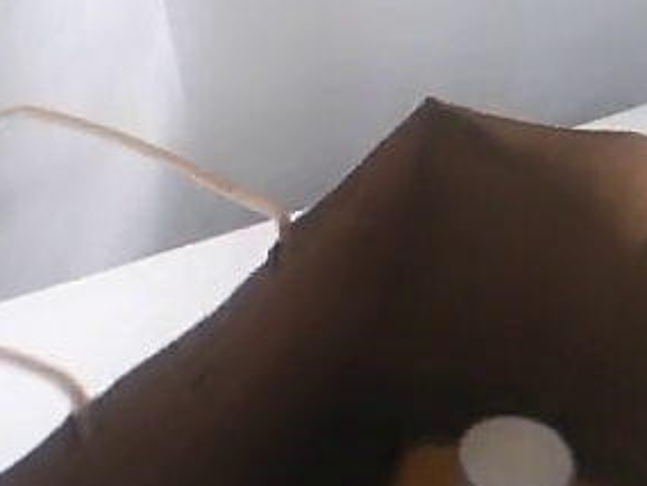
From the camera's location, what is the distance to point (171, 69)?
645 mm

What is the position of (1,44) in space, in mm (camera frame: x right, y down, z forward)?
(-180, -111, 609)

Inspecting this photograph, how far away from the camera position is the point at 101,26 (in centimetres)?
61.8

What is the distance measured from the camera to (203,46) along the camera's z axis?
2.103ft

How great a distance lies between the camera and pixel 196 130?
0.68m

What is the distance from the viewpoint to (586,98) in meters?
0.78

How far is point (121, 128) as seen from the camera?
66.2 centimetres

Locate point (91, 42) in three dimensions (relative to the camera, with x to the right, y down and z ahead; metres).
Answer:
(-0.132, -0.114, 0.622)

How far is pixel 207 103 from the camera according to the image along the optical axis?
0.67m

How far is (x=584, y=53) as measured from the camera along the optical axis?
747 mm

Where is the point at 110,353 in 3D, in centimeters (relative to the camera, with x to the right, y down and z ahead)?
(-12.7, 6.5, 63.9)

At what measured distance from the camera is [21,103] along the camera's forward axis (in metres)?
0.63
